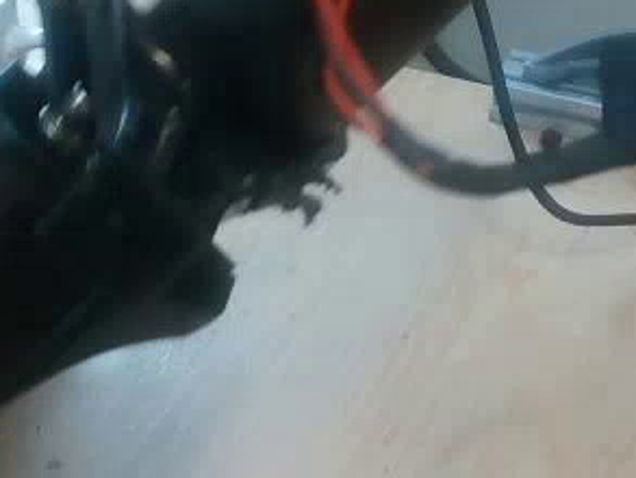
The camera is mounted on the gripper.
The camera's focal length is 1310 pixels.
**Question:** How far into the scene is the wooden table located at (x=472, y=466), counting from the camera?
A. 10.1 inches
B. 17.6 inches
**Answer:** B.

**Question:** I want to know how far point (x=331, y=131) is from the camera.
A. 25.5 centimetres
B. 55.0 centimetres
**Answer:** A.

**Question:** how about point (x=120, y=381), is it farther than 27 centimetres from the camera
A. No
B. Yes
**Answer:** B.

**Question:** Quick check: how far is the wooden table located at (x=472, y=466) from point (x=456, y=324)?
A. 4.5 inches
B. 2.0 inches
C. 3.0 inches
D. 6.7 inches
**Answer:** C.

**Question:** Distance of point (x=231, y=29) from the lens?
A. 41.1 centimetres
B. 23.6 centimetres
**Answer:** B.

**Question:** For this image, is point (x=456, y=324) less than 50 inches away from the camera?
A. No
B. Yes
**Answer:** B.

